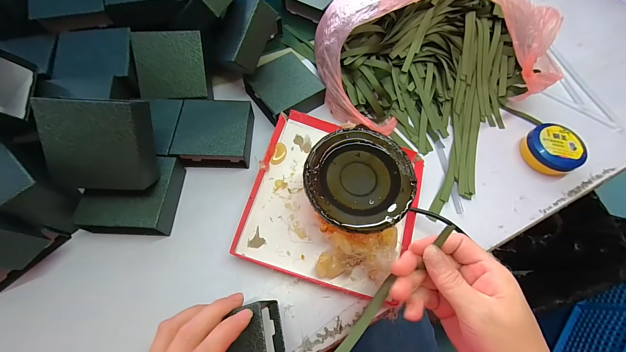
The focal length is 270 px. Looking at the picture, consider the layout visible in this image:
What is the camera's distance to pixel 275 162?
356mm

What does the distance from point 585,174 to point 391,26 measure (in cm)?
36.0

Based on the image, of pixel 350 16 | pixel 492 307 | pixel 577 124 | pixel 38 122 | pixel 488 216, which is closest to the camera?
pixel 492 307

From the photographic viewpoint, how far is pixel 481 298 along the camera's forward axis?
20.5 centimetres

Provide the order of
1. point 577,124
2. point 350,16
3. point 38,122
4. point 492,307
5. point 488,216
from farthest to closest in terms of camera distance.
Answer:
point 577,124
point 350,16
point 488,216
point 38,122
point 492,307

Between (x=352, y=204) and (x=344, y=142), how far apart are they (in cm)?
7.0

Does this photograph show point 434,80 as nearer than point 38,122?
No

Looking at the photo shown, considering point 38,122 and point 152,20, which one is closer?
point 38,122

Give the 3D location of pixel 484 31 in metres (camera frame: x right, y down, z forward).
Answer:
(0.289, -0.243, 0.451)

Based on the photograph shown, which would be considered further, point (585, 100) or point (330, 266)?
point (585, 100)

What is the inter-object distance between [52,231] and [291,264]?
268mm

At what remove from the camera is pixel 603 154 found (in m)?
0.411

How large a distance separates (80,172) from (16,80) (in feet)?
0.674

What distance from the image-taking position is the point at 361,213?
26.9 cm

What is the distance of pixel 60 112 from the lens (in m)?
0.257

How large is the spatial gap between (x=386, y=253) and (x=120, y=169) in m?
0.291

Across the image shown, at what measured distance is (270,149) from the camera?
0.347 meters

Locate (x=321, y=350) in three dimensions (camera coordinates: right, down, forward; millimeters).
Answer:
(9, 183, 281)

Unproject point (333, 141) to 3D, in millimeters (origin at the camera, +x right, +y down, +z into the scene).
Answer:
(23, -38, 296)

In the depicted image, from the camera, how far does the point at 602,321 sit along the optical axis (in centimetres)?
62.7

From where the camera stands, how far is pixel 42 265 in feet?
0.997

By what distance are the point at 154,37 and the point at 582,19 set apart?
77.8 centimetres

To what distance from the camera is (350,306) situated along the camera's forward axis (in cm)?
29.9
